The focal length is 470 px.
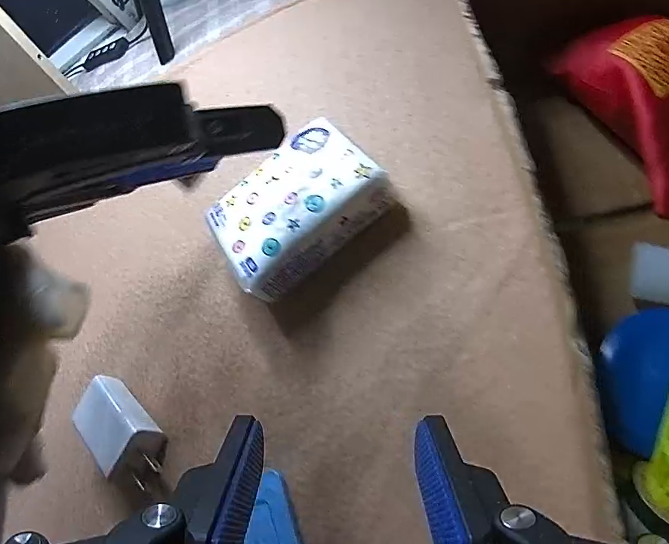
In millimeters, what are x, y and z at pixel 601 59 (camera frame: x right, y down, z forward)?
(102, -84, 146)

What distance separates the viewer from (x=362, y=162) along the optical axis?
189 mm

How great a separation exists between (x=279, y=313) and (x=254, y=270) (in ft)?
0.09

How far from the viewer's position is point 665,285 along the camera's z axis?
13.5 centimetres

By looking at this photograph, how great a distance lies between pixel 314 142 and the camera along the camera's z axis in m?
0.20

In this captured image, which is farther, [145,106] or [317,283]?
[317,283]

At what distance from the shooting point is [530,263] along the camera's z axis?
17.3 cm

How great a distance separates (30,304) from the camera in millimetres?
129

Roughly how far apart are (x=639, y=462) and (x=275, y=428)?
0.14 metres

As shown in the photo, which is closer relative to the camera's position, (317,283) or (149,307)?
(317,283)

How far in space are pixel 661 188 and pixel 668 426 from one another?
7.3 centimetres

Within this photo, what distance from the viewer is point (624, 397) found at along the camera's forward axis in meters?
0.12

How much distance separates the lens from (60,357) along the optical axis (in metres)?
0.27

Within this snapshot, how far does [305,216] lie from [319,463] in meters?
0.10

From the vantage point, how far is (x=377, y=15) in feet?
0.88

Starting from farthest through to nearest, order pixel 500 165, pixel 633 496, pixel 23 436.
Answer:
pixel 500 165
pixel 23 436
pixel 633 496

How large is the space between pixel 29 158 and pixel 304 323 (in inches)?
5.29

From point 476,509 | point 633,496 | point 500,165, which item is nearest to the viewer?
point 476,509

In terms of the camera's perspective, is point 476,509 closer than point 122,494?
Yes

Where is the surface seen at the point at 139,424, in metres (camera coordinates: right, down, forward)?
(-0.093, 0.071, 0.198)

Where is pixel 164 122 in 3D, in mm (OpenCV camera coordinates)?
(-47, -42, 118)

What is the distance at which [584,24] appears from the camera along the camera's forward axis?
0.542ft

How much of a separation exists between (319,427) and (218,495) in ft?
0.34
